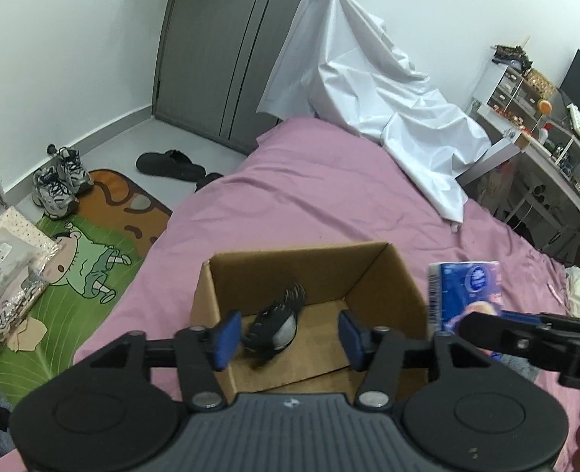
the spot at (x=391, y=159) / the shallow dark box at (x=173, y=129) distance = Not in view
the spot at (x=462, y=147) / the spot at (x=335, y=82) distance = 0.394m
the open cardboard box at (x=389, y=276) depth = 0.233m
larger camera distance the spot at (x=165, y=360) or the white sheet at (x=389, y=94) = The white sheet at (x=389, y=94)
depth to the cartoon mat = 0.682m
